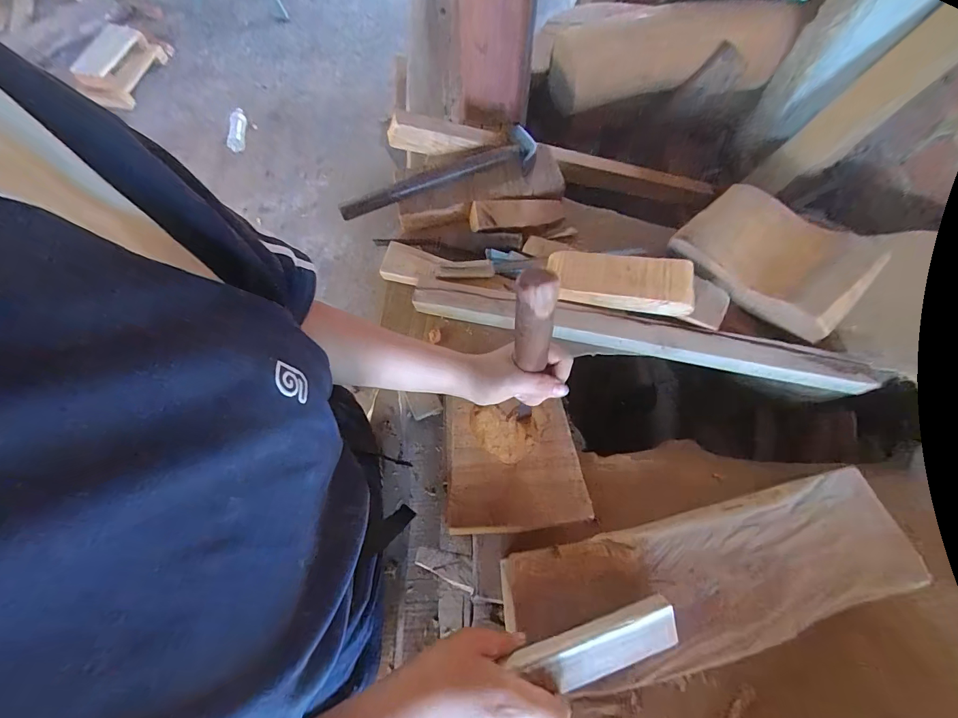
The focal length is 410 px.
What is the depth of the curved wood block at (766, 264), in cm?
56.5
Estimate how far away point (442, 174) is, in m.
0.625
